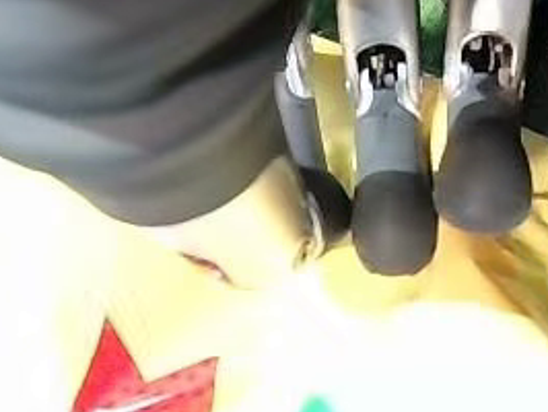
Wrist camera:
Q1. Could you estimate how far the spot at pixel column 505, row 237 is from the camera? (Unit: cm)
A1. 11.7 cm

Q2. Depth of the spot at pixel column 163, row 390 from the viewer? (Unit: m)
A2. 0.128 m

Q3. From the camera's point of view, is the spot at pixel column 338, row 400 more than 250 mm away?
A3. No

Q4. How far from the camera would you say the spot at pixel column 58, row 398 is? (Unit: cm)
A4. 13.5 cm

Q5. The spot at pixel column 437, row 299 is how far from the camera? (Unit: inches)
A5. 4.4 in

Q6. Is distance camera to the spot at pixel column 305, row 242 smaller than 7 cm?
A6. No

